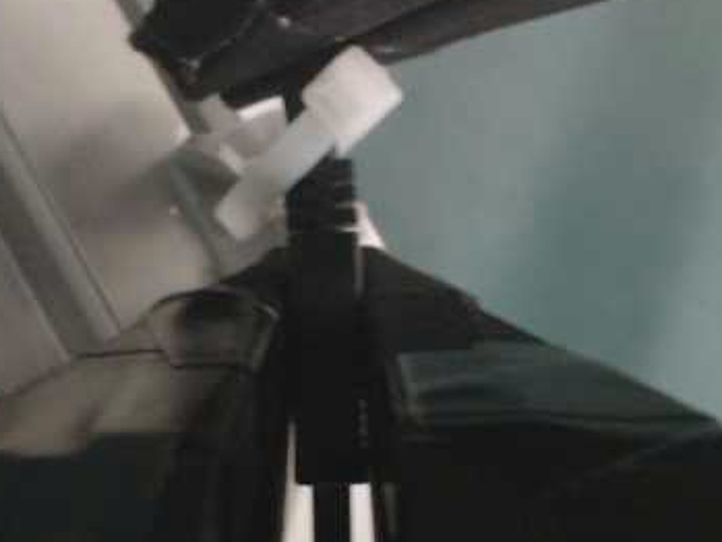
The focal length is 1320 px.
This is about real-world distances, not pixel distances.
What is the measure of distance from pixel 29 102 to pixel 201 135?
2.2 centimetres

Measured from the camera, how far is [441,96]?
22.7cm

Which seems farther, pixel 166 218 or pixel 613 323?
pixel 613 323

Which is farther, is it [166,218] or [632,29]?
[632,29]

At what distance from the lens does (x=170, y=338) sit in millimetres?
109

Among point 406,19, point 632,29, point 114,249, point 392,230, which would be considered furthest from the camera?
point 632,29

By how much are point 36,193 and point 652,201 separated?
12.6 centimetres

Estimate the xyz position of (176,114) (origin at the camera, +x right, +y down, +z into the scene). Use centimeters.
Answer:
(-2.4, -2.1, 17.4)

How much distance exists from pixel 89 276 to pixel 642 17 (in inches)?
5.46

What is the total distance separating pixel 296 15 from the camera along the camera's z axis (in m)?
0.120

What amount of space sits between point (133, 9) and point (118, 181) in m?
0.025

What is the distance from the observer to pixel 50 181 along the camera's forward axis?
16.3 cm

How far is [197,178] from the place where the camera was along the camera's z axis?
0.168 meters

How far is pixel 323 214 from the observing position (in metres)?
0.143

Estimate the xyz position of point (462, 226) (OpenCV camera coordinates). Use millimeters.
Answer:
(17, -7, 221)

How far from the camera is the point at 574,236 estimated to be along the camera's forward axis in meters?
0.233

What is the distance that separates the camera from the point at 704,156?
255mm

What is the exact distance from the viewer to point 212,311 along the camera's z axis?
0.396 ft

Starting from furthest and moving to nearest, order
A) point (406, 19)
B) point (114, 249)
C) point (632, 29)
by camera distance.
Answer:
point (632, 29) > point (114, 249) > point (406, 19)

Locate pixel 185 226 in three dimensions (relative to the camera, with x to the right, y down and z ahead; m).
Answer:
(-0.023, -0.006, 0.171)

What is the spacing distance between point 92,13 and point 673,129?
0.125 metres

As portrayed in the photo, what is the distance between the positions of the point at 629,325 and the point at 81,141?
11.0 cm
